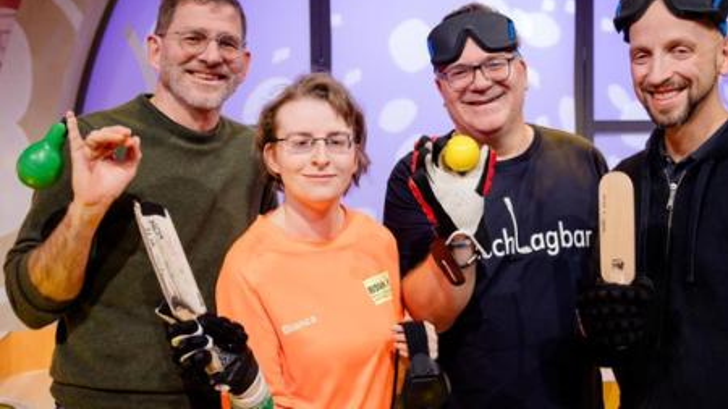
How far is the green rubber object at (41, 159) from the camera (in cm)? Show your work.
Opposite edges: (16, 177), (66, 134)
Physical span: about 13.5 cm
Span in the image = sqrt((66 - 16)^2 + (177 - 134)^2) = 66 px
Focal length: about 730 px
Depth = focal length * physical span / span in the image = 730 * 13.5 / 66 = 149.3 cm
